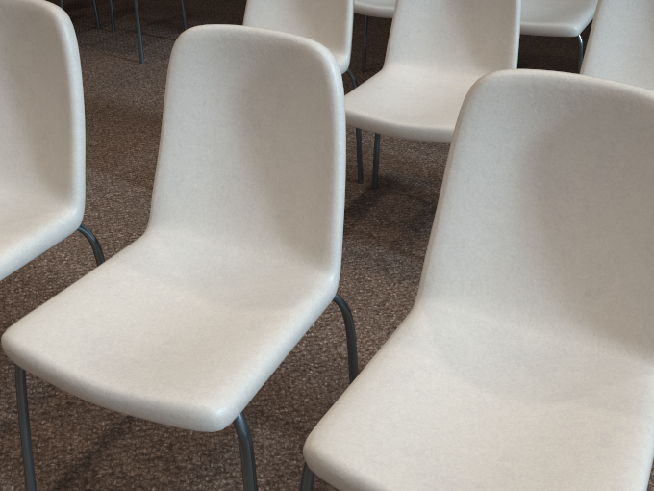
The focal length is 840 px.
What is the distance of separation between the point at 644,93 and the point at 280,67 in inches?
25.5

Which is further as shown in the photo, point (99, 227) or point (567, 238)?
point (99, 227)

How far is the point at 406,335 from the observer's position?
56.5 inches

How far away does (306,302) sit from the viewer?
59.8 inches

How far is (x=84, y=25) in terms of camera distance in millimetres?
4888

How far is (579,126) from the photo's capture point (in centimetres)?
134

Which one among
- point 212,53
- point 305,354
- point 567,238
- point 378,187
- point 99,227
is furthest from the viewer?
point 378,187

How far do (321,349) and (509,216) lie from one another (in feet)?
2.84

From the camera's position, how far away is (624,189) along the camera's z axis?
4.39 feet

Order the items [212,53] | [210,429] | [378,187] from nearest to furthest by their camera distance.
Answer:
[210,429] < [212,53] < [378,187]

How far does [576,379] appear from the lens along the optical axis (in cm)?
136

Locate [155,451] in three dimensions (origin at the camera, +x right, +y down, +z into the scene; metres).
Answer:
(-0.37, 0.44, 1.88)

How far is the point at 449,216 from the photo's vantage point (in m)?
1.46

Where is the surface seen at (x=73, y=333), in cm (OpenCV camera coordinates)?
(-43, 15, 145)

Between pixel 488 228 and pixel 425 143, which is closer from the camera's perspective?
pixel 488 228

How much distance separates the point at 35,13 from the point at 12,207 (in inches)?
16.9

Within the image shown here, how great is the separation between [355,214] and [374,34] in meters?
2.23

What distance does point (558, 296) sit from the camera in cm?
144

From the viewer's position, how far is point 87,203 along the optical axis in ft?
9.48

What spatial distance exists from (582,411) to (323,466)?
0.40m

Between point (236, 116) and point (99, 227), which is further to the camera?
point (99, 227)

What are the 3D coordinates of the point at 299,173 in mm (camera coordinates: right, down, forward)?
(-52, -137, 1604)

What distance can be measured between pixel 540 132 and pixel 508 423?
18.3 inches
